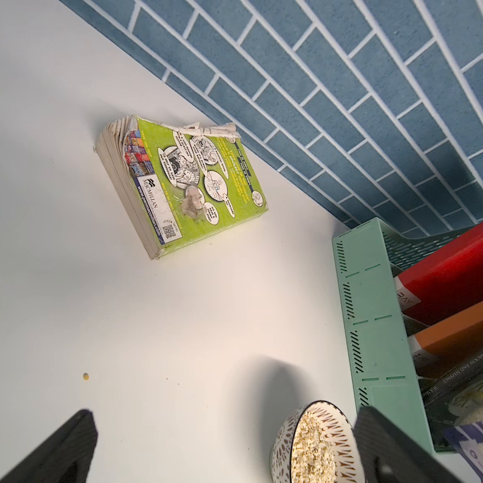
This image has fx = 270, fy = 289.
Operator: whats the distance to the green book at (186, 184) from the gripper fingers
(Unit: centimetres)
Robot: It measures 23.4 cm.
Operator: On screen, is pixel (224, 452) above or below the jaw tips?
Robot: Pixel (224, 452) appears below the jaw tips in the 2D image.
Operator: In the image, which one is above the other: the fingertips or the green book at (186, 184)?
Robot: In the image, the green book at (186, 184) is above the fingertips.
